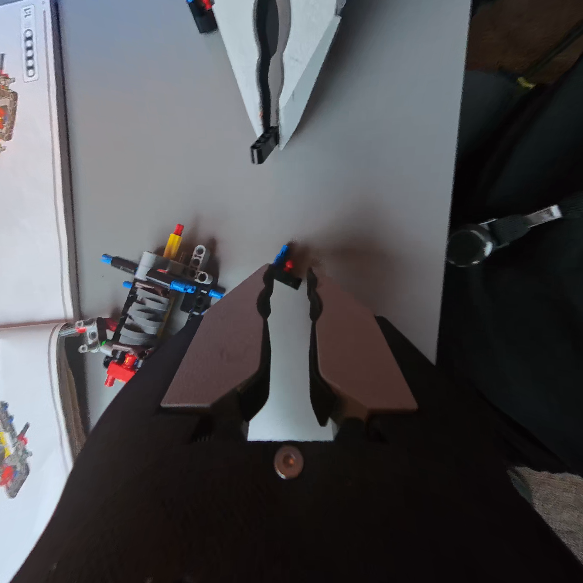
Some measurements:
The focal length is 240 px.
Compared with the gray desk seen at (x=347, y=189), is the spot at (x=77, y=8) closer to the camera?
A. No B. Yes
A
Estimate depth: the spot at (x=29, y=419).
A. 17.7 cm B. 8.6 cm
A
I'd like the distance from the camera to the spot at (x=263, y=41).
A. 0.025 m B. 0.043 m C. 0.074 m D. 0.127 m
D
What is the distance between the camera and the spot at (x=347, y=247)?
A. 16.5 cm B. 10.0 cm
A
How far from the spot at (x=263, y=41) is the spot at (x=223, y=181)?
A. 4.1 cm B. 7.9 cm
B
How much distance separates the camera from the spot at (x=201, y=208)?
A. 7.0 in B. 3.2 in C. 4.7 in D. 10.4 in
A
